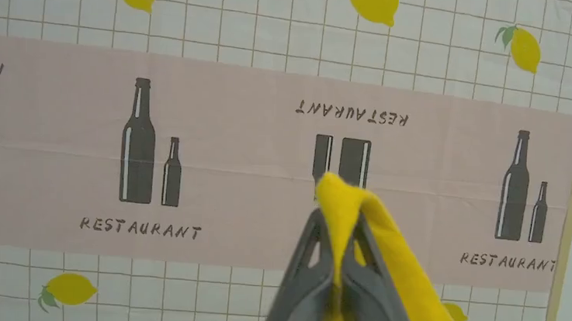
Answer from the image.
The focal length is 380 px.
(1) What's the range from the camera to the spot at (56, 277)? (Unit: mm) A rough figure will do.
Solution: 589 millimeters.
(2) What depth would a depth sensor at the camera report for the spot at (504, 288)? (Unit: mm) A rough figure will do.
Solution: 561 millimeters.
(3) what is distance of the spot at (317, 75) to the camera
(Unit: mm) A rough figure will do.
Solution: 566 millimeters.
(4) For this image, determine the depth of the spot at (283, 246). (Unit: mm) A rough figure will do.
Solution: 574 millimeters.
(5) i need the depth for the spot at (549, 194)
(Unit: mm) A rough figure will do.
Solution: 565 millimeters.
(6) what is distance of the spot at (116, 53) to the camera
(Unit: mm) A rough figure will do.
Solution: 562 millimeters.
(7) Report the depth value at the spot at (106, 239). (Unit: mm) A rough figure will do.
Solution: 587 millimeters.
